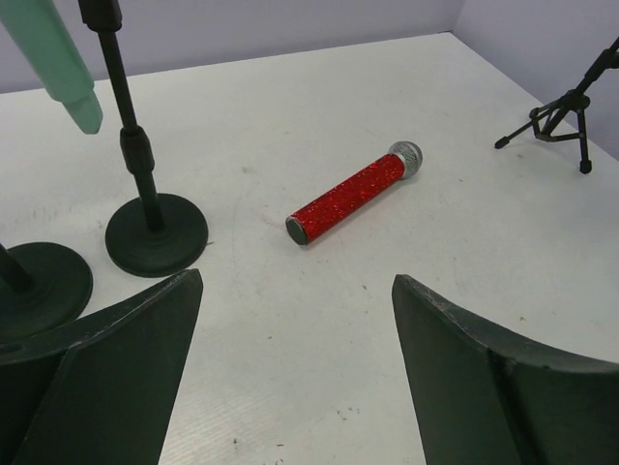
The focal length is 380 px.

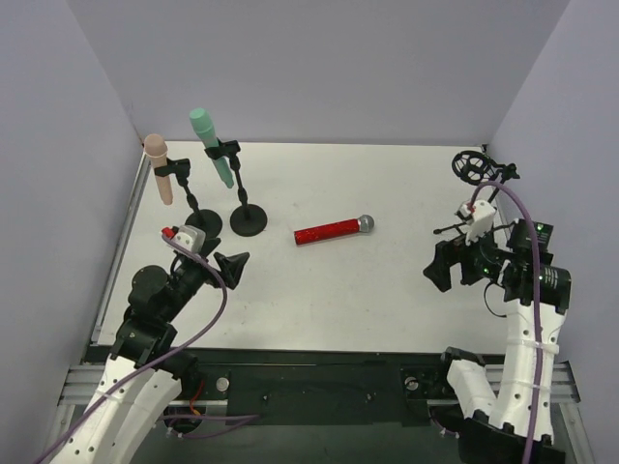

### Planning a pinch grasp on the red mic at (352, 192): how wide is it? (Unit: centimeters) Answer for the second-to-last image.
3.9 centimeters.

